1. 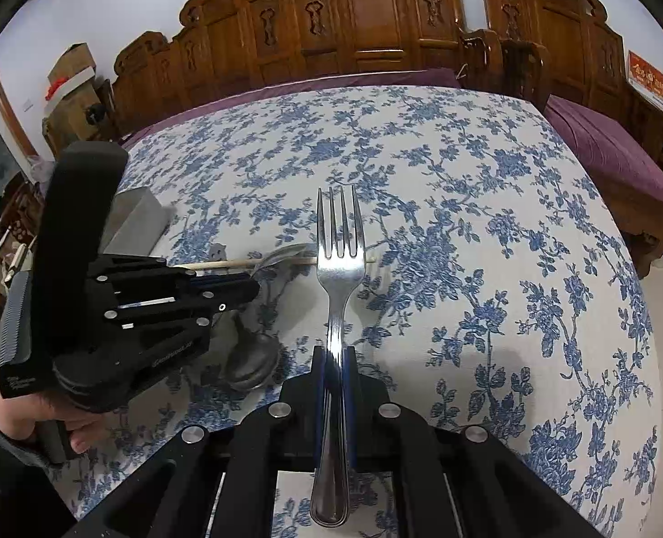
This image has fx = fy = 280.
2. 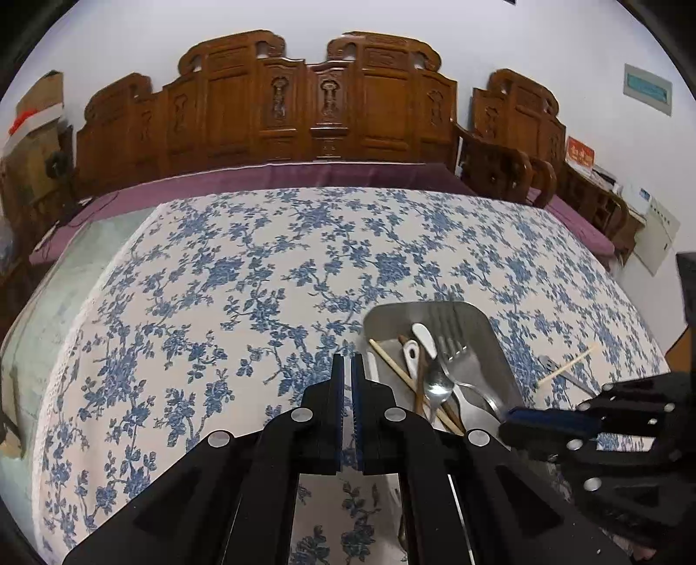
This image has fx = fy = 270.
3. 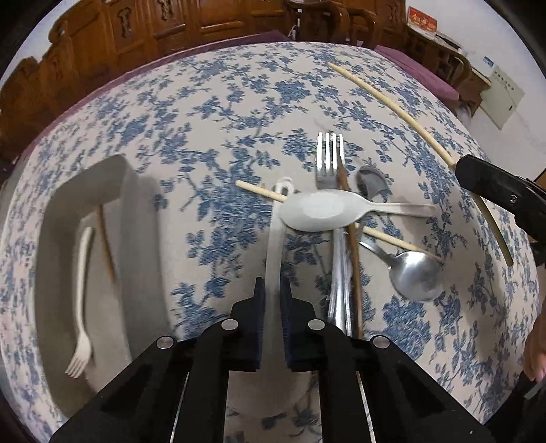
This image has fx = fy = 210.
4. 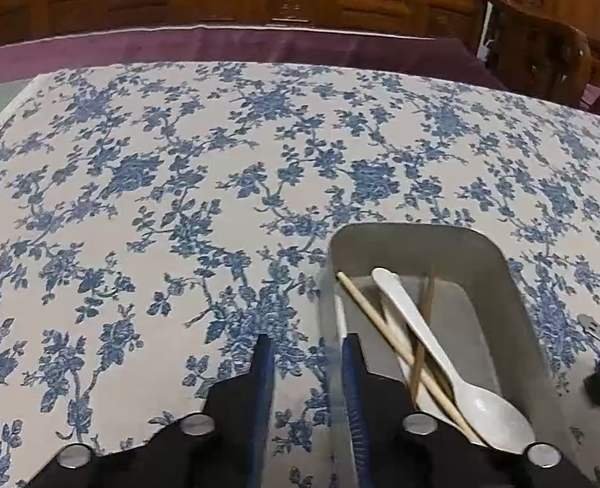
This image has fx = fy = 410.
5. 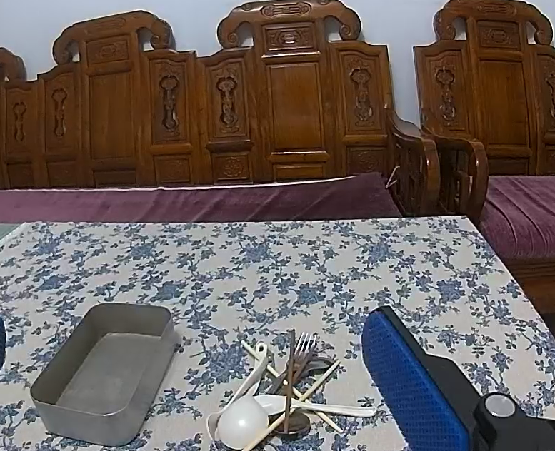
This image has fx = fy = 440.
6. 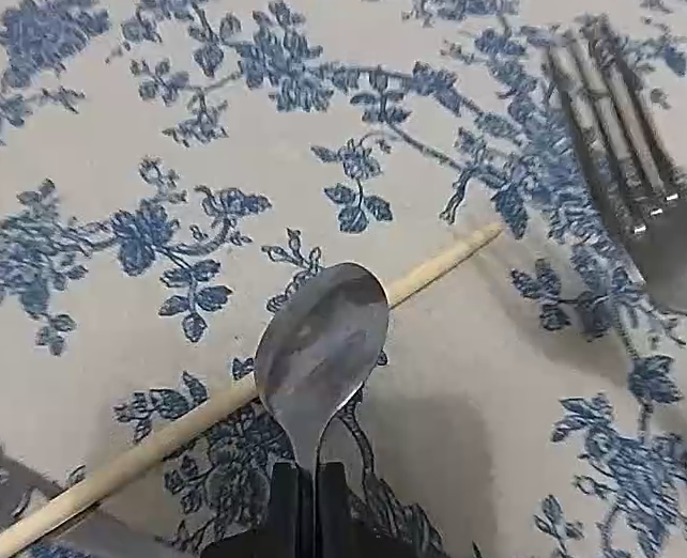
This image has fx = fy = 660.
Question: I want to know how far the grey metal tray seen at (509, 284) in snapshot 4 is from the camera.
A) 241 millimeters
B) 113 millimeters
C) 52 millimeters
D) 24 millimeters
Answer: A)

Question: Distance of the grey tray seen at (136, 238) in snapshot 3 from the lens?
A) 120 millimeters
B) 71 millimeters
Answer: A)

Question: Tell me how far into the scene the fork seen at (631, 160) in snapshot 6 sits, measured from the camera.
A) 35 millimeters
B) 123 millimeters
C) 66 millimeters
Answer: B)

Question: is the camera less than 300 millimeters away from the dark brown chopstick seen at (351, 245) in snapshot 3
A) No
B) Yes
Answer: B)

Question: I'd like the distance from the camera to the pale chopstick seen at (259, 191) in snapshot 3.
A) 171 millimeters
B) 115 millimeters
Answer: A)

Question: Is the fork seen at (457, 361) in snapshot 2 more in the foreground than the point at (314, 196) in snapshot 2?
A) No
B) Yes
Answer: B)

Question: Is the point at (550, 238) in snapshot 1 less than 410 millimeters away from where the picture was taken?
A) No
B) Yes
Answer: B)

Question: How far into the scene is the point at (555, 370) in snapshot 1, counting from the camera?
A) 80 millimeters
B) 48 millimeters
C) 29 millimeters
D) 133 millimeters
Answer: D)

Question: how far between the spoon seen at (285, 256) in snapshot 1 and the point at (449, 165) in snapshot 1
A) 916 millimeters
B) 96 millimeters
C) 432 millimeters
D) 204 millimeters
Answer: D)

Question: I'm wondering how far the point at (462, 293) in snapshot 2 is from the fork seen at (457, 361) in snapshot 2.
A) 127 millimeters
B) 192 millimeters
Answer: A)

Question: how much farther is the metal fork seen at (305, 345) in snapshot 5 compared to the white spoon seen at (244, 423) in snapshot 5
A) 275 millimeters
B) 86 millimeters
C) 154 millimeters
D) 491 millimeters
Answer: C)

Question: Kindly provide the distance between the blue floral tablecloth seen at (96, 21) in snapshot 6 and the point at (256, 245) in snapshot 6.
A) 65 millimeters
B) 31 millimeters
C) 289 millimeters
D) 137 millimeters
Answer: D)

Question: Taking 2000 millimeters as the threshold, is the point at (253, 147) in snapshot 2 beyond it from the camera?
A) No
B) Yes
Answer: A)

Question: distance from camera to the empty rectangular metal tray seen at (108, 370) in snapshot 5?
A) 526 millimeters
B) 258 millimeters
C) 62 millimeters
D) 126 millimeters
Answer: A)

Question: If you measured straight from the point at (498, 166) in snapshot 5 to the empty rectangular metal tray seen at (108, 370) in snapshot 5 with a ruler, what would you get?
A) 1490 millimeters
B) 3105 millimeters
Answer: A)

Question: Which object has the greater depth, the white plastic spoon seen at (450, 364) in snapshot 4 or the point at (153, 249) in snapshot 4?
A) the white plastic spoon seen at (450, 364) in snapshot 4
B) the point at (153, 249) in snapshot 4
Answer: B)

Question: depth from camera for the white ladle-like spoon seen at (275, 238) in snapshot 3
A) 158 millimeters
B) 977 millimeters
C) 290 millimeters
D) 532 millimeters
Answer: A)

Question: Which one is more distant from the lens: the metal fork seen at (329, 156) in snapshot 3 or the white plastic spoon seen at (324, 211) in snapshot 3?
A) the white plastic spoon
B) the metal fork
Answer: B)

